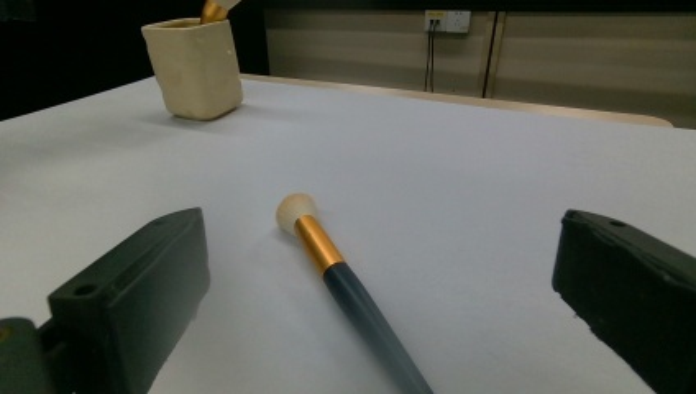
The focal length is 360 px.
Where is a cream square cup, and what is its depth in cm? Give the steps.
Location: (192, 53)
Edge pixels: (156, 76), (236, 60)
Size in the image = √((236 − 156)² + (76 − 60)²) = 82 px
Physical size ≈ 9.6 cm
Distance = focal length × physical size / size in the image = 360 × 9.6 / 82 = 42.1 cm
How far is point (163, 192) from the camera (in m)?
0.303
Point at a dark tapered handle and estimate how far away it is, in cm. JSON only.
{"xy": [343, 284], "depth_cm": 18.7}
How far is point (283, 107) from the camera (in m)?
0.475
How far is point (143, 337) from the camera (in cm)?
6.3
